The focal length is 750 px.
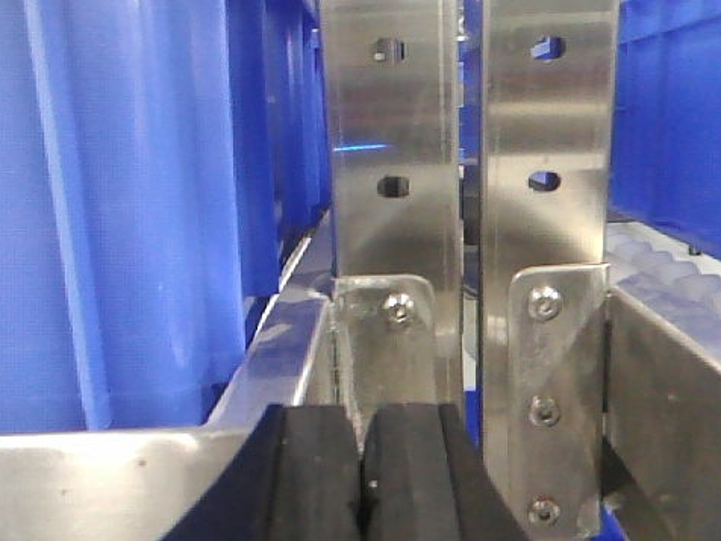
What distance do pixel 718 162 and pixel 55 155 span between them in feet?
1.167

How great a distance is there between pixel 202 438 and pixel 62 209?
68 millimetres

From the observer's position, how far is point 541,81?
0.861 ft

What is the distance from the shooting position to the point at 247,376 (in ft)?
0.701

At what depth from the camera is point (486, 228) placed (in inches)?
11.08

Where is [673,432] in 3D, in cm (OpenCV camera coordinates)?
(10.3, 5.4, 25.4)

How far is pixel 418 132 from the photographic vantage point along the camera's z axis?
271 millimetres

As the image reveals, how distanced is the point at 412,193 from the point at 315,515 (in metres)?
0.204

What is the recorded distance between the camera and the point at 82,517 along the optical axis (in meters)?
0.181

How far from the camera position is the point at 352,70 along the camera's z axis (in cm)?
26.0

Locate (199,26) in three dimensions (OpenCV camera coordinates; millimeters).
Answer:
(-47, -72, 216)

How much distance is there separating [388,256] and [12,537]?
15.8 cm

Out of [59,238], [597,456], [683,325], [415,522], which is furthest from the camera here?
[597,456]

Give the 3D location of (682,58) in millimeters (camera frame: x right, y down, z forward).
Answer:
(182, -121, 426)

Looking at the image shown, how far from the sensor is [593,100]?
26.2cm

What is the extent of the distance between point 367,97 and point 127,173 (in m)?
0.097

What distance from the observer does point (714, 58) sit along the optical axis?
38.5 centimetres

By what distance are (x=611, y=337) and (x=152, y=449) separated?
188mm

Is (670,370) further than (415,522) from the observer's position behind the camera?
Yes

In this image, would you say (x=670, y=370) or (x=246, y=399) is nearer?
(x=246, y=399)

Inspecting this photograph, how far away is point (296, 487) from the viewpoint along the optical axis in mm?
89

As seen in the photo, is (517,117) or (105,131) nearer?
(105,131)

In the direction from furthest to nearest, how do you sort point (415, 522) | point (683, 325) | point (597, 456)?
point (597, 456) > point (683, 325) > point (415, 522)
